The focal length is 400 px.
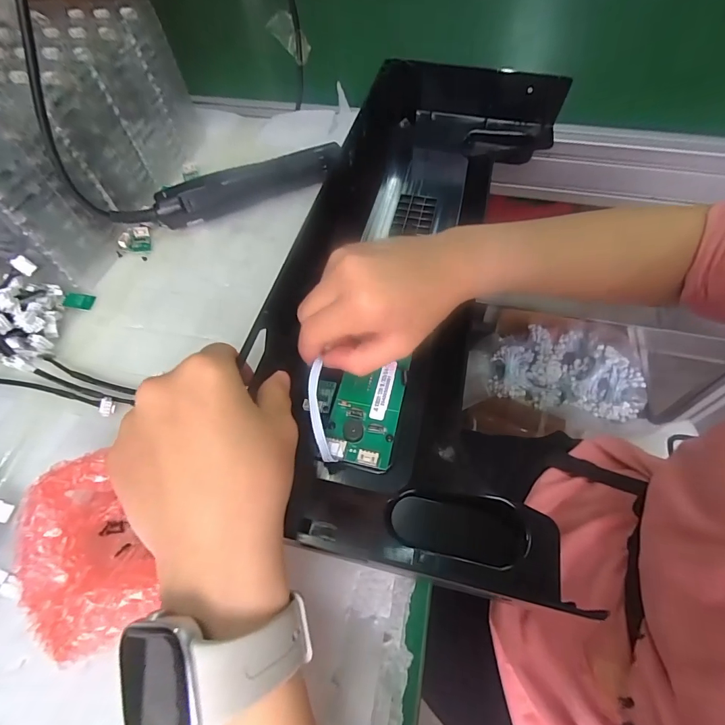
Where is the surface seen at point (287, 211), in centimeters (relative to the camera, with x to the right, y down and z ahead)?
(-7.7, -15.6, 41.5)

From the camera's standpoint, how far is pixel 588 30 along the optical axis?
2.695 feet

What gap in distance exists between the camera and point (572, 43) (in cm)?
84.1

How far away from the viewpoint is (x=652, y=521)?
27.5cm

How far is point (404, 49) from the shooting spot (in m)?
1.121

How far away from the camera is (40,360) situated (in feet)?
1.041

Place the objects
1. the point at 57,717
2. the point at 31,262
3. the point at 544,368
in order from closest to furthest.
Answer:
the point at 57,717, the point at 31,262, the point at 544,368

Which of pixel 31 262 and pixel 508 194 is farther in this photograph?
pixel 508 194

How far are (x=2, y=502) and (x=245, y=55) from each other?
130.0 centimetres

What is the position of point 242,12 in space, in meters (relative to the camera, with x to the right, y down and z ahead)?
(-0.313, -0.915, 1.050)

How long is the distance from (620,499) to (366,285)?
311mm

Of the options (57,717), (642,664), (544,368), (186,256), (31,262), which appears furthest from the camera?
(544,368)

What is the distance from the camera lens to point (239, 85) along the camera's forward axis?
3.910 ft

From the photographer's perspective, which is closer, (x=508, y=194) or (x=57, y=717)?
(x=57, y=717)

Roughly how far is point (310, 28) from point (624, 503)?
1331 millimetres

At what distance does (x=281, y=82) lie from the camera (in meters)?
1.196

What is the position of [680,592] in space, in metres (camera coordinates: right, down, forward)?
(0.183, 0.132, 0.231)

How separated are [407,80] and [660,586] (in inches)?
20.04

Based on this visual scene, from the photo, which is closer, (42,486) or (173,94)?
(42,486)

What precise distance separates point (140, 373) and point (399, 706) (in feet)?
0.920

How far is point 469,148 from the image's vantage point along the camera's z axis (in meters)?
0.469

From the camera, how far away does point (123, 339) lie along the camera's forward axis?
13.33 inches

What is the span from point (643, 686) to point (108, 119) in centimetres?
60.1
